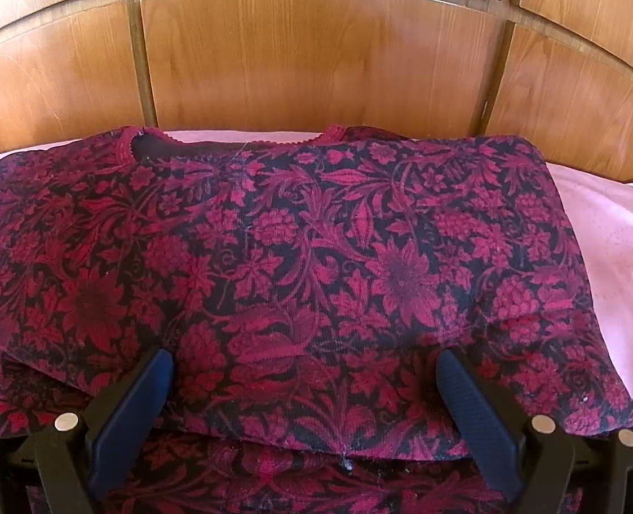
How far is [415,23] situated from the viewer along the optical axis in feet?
0.98

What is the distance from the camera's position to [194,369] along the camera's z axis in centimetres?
11.2

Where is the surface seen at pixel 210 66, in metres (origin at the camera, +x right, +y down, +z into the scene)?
(-0.112, -0.207, 0.324)

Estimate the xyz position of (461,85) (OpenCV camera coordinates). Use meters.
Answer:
(0.172, -0.201, 0.350)

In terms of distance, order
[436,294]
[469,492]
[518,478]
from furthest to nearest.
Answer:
[436,294] > [469,492] > [518,478]

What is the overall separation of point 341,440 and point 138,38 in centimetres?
40.5

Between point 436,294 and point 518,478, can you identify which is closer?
point 518,478

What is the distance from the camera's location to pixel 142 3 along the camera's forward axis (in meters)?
0.26

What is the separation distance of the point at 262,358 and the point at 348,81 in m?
0.33

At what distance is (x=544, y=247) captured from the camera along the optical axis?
14.2cm

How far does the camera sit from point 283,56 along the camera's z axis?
0.32m

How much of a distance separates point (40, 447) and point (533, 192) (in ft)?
0.72

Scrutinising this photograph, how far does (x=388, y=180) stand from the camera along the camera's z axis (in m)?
0.15

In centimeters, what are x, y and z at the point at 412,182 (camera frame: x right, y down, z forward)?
(4.5, -3.4, 15.5)

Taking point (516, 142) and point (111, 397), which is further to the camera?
point (516, 142)

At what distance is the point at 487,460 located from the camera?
0.07 metres

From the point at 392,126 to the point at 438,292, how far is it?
0.31 meters

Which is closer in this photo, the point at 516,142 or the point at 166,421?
the point at 166,421

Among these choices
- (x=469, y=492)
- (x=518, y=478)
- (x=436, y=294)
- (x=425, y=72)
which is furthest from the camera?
(x=425, y=72)

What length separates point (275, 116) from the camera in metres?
0.37

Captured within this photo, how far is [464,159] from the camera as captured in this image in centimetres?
16.4

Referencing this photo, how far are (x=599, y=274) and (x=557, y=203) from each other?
0.11m

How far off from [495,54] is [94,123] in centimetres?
49.5
